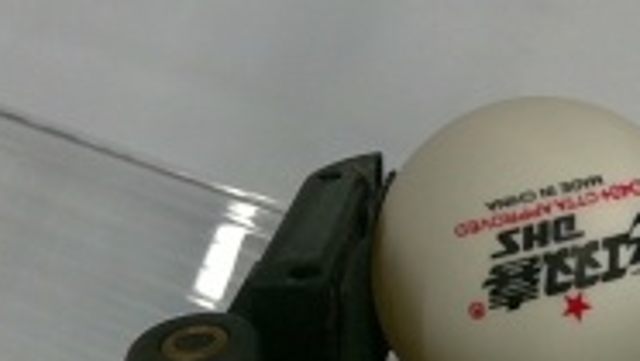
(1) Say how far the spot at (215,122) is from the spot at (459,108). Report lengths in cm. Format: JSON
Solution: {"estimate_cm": 9.1}
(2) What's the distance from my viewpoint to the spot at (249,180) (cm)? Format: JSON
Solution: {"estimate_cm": 28.2}
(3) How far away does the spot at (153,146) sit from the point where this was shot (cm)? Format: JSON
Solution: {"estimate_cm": 29.3}
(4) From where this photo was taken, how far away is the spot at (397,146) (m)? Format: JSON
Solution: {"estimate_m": 0.273}
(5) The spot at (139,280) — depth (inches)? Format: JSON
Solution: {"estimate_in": 11.1}
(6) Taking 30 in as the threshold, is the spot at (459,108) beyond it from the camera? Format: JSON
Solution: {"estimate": false}
